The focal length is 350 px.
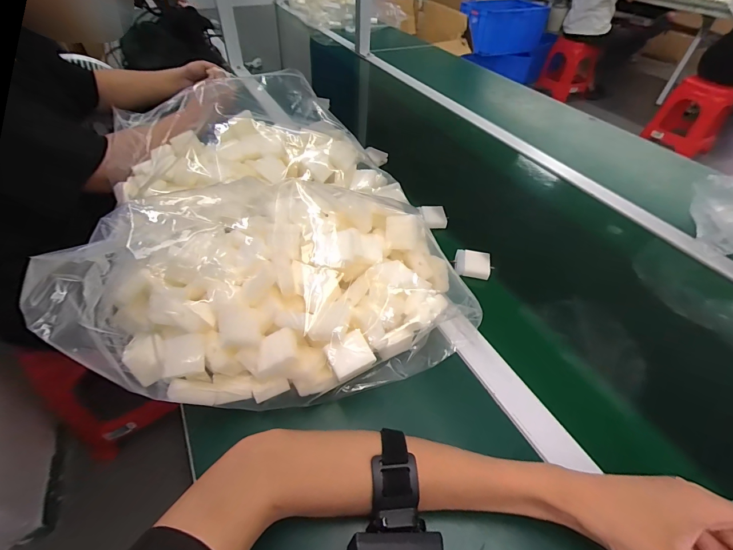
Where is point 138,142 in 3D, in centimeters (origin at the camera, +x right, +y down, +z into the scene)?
(-36.8, -21.3, 57.2)

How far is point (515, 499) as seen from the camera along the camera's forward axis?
0.28m

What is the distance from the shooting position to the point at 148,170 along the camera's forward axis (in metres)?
0.59

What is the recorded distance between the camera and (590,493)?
27.3 cm

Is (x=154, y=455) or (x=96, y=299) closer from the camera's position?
(x=96, y=299)

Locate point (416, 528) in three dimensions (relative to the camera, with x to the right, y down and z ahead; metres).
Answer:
(0.039, 0.196, 0.274)

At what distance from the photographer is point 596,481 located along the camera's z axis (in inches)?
10.95

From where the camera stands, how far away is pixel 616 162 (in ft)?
2.67

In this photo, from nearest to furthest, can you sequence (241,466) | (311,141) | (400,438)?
1. (241,466)
2. (400,438)
3. (311,141)

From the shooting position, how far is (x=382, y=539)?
0.27 meters

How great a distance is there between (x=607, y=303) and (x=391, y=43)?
1.47 m

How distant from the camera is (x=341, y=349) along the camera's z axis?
329 millimetres

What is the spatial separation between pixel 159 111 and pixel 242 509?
593 millimetres

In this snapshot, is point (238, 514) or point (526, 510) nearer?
point (238, 514)

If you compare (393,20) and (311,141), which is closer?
(311,141)

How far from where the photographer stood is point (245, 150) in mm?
632

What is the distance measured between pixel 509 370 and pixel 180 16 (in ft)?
4.38

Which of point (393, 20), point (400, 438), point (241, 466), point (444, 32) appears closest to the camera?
point (241, 466)

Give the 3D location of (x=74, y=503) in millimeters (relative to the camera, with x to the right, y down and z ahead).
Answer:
(-735, 577, 894)

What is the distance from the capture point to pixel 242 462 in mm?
281

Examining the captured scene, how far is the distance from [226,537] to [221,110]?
56.7cm

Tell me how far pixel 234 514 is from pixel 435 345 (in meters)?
0.25

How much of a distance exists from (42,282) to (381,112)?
122.4 cm
